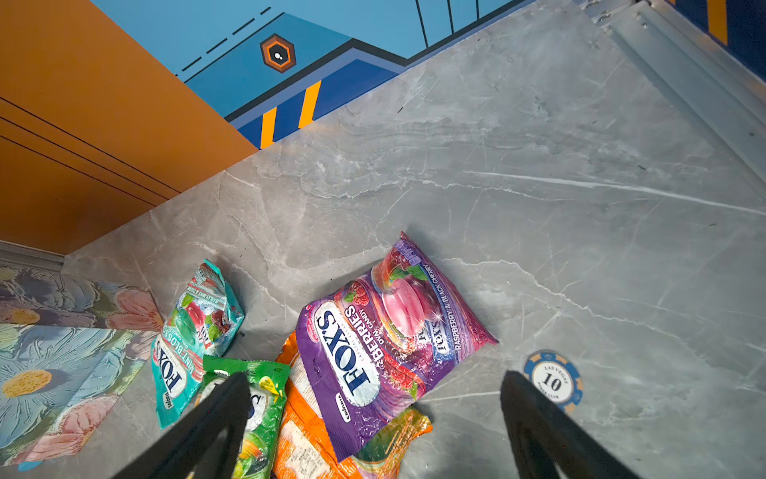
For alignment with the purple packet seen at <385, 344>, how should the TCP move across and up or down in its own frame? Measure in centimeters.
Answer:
Aligning the claw with the purple packet seen at <385, 344> in the gripper's own frame takes 1 centimeter right and 11 centimeters down.
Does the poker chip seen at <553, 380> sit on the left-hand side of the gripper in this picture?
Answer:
no
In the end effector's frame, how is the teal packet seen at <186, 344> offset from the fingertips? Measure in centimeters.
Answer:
The TCP reaches the teal packet seen at <186, 344> after a tool-frame translation of 25 centimeters left, 20 centimeters down and 20 centimeters forward.
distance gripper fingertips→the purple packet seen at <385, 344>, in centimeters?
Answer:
From the fingertips, the distance to the purple packet seen at <385, 344> comes to 16 centimeters.
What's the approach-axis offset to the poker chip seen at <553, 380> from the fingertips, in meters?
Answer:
To be level with the poker chip seen at <553, 380>, the gripper must still advance 0.08 meters.
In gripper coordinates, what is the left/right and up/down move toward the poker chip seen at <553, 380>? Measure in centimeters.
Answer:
The alignment correction needed for the poker chip seen at <553, 380> in the gripper frame is 15 centimeters right and 11 centimeters down.
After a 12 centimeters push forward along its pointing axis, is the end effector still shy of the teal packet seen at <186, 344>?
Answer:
yes
